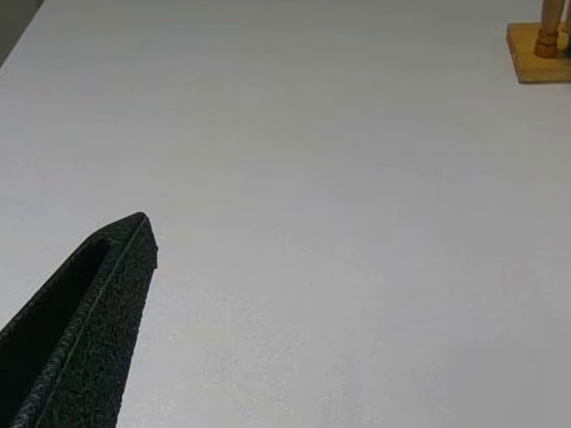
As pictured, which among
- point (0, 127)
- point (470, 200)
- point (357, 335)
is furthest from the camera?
point (0, 127)

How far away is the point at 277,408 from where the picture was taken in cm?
33.1

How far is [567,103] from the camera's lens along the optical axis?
18.47 inches

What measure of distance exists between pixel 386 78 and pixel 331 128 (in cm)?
6.6

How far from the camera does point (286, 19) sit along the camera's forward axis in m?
0.59

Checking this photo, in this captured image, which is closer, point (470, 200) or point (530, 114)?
point (470, 200)

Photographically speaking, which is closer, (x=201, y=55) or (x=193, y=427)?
(x=193, y=427)

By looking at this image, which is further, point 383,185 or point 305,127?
point 305,127

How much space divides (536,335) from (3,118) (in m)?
0.39

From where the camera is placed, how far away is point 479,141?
453 millimetres

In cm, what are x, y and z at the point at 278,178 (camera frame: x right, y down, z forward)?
(-0.2, -2.1, 45.0)

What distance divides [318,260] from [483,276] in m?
0.09

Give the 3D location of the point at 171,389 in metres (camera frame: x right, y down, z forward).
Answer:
(-0.052, 0.083, 0.347)

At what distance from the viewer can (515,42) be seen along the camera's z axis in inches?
20.70

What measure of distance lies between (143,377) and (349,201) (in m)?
0.15

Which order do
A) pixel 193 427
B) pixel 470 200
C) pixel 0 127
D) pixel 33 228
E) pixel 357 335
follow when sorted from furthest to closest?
pixel 0 127, pixel 33 228, pixel 470 200, pixel 357 335, pixel 193 427

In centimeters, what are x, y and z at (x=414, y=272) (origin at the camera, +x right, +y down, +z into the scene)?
(6.9, 3.1, 38.1)

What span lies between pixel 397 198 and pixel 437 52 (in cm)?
16.0

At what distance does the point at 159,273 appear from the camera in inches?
15.89

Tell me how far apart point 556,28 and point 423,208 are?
0.19 meters

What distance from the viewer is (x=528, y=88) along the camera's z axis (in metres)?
0.49

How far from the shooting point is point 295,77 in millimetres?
530

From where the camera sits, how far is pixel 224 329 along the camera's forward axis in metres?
0.37
